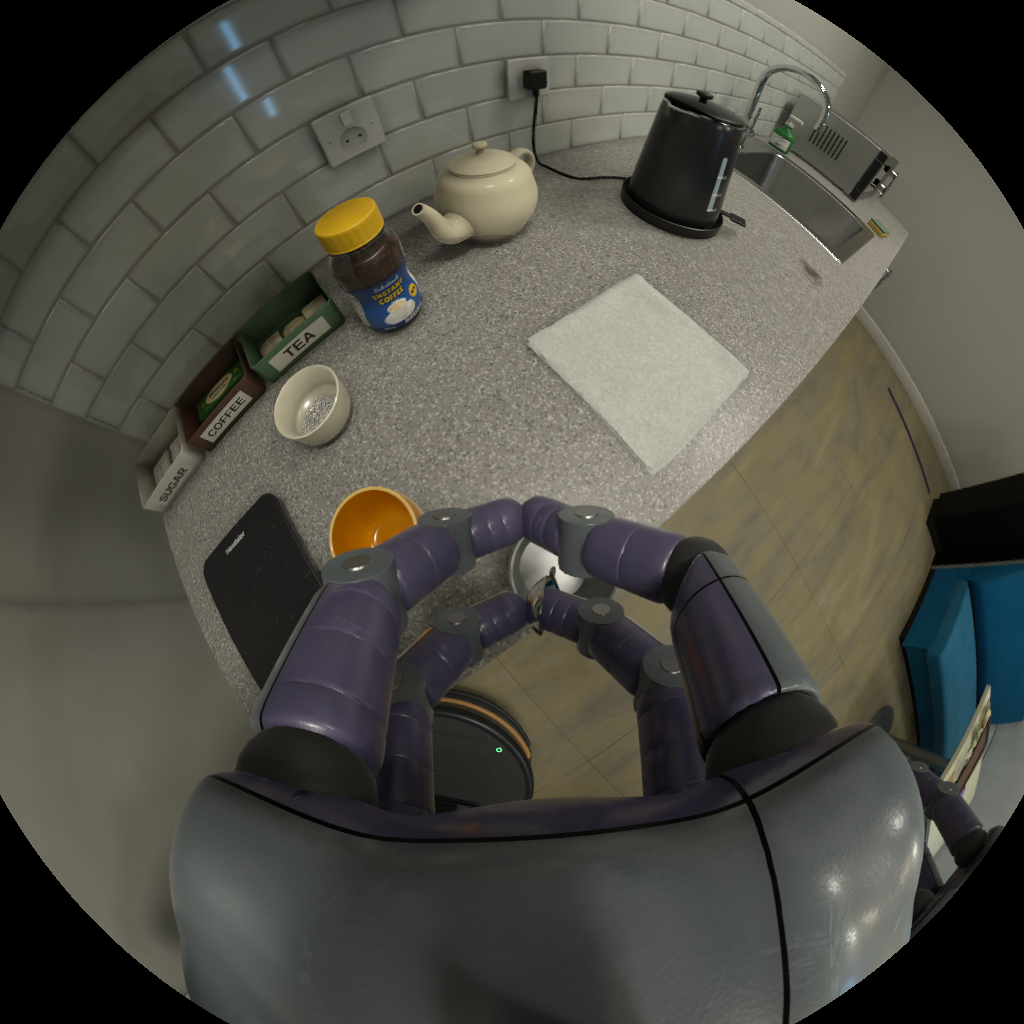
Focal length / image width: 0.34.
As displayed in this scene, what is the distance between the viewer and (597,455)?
347 mm

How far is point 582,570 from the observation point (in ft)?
0.370

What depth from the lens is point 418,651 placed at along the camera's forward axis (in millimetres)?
117

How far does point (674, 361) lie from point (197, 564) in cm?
68.1

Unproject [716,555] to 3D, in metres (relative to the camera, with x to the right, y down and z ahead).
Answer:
(0.050, 0.011, 0.077)

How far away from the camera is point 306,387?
1.147 feet

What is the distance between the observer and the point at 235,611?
1.066 ft

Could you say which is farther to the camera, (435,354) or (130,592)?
(130,592)

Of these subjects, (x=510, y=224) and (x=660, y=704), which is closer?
(x=660, y=704)

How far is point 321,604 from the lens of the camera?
6.8 cm

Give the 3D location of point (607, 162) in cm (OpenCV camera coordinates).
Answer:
(18.5, -67.8, 42.5)

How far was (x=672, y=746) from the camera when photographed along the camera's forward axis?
0.071 metres

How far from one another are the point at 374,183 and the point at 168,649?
125.7cm

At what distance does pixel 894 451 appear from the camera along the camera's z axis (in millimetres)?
1205

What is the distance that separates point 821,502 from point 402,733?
1859 millimetres

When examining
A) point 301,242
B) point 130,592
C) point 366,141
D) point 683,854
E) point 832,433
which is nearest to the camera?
point 683,854

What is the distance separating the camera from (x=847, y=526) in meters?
1.178

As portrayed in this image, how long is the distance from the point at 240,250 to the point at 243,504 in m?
0.366

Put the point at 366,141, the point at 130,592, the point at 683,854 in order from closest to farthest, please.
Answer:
the point at 683,854 < the point at 366,141 < the point at 130,592

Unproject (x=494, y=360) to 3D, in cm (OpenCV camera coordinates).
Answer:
(-1.9, -16.8, 36.7)

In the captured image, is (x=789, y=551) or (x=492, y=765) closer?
(x=492, y=765)

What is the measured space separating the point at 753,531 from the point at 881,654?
4.281ft

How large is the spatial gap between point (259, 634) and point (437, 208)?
57.5 cm
